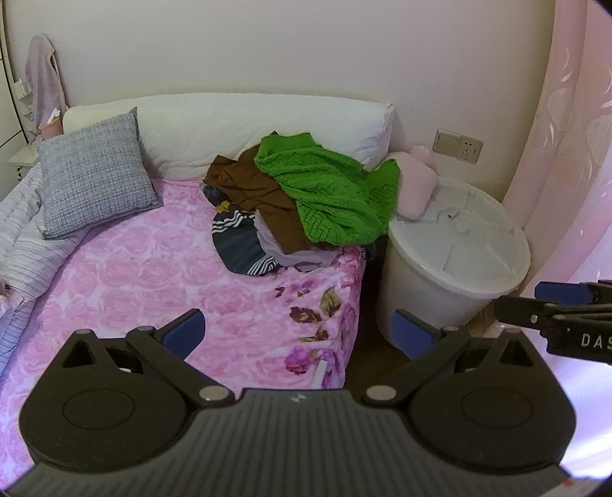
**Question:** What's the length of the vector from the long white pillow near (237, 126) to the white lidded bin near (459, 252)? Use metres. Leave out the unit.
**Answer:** 0.727

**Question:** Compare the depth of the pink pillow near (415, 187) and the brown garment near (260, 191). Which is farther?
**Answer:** pink pillow

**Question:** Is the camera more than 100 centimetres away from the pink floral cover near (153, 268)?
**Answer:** nope

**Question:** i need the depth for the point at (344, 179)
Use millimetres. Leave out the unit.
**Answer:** 669

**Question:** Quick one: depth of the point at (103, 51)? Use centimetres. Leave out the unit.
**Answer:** 68.0

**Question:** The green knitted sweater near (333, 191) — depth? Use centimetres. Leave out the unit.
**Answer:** 64.2

